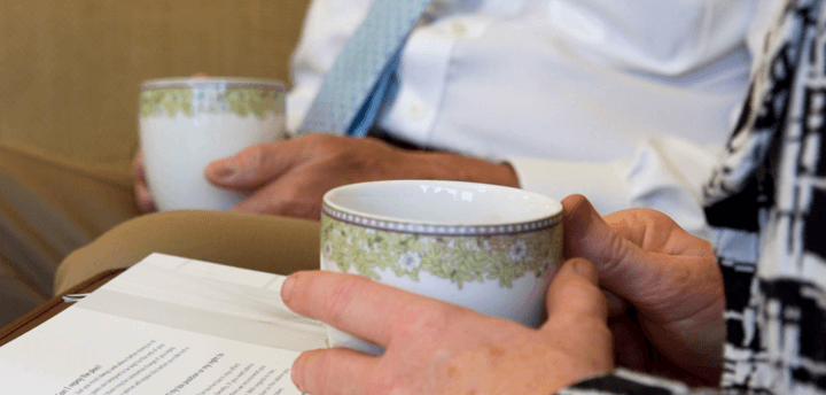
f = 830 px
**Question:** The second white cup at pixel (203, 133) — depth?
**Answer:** approximately 527 millimetres

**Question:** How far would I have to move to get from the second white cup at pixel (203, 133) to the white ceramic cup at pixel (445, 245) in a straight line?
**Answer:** approximately 276 millimetres

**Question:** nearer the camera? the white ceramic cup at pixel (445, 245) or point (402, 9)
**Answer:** the white ceramic cup at pixel (445, 245)

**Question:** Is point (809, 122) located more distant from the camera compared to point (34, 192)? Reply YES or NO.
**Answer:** NO

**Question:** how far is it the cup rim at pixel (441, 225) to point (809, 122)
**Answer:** approximately 128 millimetres

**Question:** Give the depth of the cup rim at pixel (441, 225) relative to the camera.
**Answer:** approximately 296 millimetres

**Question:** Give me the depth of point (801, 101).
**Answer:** approximately 278 millimetres

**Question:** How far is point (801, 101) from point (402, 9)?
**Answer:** approximately 492 millimetres

